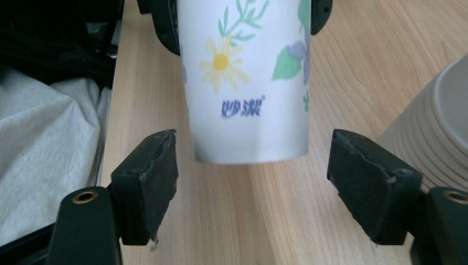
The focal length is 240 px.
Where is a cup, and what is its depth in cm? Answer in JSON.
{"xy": [246, 77], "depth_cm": 8.6}
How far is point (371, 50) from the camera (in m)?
0.252
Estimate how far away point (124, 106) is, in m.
0.254
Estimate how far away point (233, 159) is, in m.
0.091
